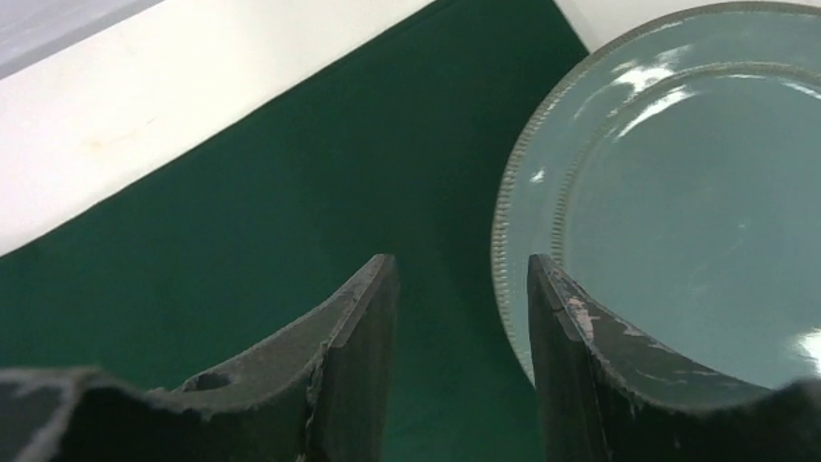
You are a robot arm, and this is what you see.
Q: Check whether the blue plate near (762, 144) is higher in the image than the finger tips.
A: yes
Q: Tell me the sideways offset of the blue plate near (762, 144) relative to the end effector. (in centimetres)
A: 13.3 cm right
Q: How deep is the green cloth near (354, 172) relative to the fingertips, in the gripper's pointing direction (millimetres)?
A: 175 mm
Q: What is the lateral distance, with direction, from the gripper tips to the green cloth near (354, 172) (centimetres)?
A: 7.3 cm left
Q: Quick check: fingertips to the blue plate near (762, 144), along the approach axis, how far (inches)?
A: 3.9 in
